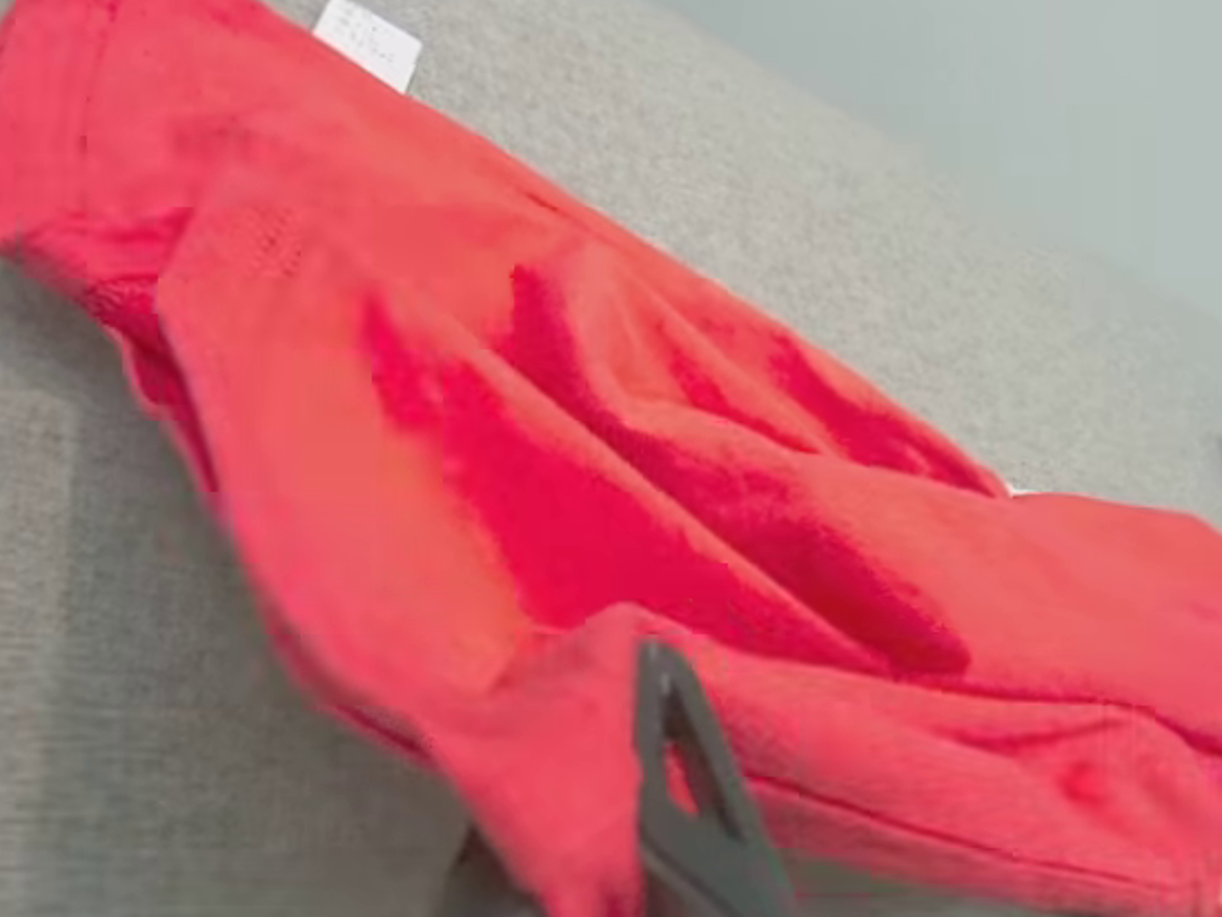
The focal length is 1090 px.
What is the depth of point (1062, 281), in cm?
47.5
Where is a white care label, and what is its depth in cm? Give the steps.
Pixel: (372, 43)
Edge pixels: (321, 12), (415, 68)
Span in the image = sqrt((415 - 321)^2 + (68 - 12)^2) = 109 px
Physical span ≈ 2.6 cm
Depth = focal length * physical span / span in the image = 1090 * 2.6 / 109 = 26.0 cm
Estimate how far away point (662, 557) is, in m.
0.207
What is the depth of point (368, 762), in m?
0.194
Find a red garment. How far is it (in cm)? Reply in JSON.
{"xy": [541, 466], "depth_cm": 20.4}
